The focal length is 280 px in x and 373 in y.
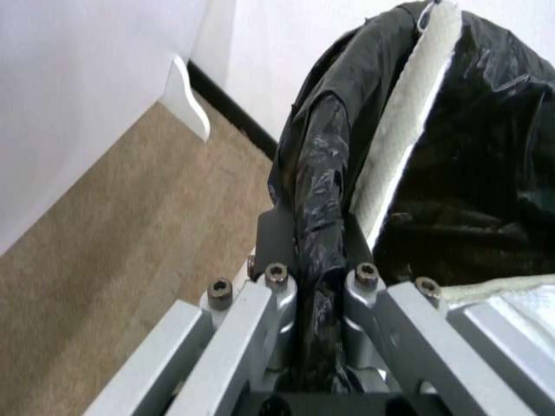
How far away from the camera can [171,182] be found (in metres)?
0.628

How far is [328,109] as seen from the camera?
127 millimetres

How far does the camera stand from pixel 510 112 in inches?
6.78

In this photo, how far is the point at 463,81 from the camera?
0.544 ft

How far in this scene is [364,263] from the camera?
0.101 metres

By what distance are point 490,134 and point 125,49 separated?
19.67 inches

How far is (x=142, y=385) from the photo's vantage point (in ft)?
0.217

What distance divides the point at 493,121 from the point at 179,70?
24.92 inches

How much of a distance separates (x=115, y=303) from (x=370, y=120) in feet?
1.583

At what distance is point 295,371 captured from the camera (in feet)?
0.332

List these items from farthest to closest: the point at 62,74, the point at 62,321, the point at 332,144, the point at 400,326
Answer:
the point at 62,321, the point at 62,74, the point at 332,144, the point at 400,326

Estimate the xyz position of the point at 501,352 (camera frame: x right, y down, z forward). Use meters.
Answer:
(0.057, 0.028, 0.072)

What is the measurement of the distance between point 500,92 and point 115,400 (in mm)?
216

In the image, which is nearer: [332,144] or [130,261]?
[332,144]

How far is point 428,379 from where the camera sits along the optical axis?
71 millimetres

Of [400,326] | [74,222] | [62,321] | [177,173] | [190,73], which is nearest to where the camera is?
[400,326]

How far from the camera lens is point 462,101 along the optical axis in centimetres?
17.2

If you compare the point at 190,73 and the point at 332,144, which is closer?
the point at 332,144

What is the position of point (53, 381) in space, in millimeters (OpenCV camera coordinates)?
(-313, 182, 390)

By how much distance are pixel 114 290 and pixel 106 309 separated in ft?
0.085

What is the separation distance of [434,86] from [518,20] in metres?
0.528

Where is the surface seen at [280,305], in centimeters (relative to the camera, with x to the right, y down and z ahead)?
(0.1, 2.5, 9.5)

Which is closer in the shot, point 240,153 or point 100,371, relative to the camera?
point 100,371
